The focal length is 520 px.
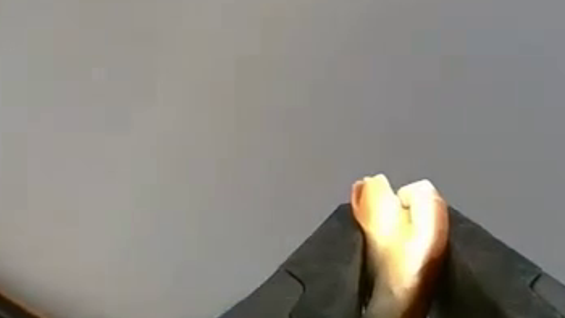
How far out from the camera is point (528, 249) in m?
0.173

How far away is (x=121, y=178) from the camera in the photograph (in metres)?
0.187

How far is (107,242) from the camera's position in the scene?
19.8 centimetres

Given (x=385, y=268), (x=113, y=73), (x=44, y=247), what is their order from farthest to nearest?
(x=44, y=247)
(x=113, y=73)
(x=385, y=268)

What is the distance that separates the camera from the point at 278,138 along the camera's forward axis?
0.173m

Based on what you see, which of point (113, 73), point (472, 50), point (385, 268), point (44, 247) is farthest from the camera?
point (44, 247)

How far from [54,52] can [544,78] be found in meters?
0.154

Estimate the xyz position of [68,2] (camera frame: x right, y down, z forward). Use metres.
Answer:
(-0.065, -0.048, 0.167)

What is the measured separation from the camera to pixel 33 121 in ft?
0.605

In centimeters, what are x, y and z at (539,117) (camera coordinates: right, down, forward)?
(8.1, -1.3, 15.6)

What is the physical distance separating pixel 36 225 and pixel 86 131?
1.72 inches

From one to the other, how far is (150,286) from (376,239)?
133 millimetres

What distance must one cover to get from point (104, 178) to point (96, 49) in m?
0.045

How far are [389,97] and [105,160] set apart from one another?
0.322 ft

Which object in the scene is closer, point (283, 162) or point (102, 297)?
point (283, 162)

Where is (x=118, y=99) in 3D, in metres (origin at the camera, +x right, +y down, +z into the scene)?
(-0.053, -0.020, 0.177)

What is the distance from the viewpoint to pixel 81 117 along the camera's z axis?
18.1 cm

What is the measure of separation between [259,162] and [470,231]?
97mm

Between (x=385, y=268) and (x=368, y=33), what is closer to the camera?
(x=385, y=268)

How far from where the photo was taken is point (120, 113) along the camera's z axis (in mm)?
178

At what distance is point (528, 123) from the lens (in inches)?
6.20

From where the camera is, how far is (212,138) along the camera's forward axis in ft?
0.579
